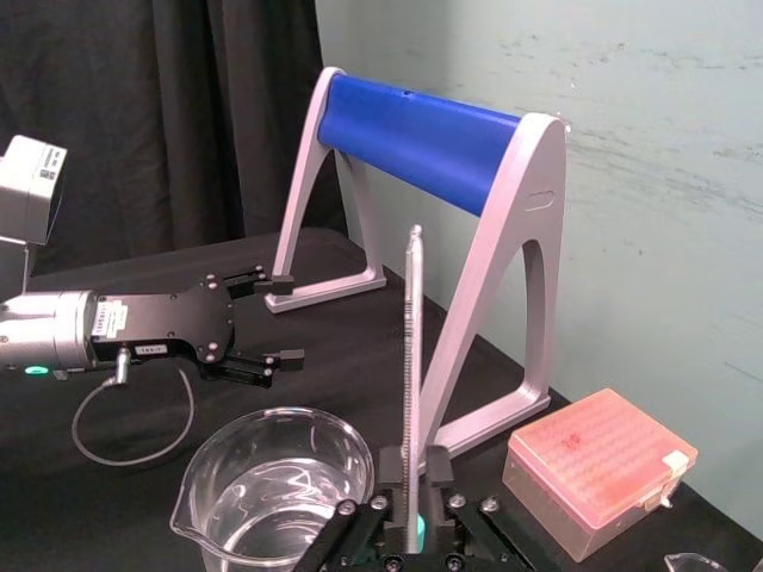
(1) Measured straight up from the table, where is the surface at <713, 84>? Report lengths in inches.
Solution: 10.9
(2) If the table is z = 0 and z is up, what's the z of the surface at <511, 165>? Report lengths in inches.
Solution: 9.6
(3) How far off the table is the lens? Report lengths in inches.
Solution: 12.5
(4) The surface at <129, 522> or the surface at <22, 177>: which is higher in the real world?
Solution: surface at <22, 177>
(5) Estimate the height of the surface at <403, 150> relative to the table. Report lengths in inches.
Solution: 8.9
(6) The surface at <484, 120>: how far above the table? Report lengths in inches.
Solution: 10.3
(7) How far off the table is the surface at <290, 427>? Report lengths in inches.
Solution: 4.2
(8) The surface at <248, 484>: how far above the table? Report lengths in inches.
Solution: 3.0
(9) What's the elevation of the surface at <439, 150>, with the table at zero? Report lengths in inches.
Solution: 9.3
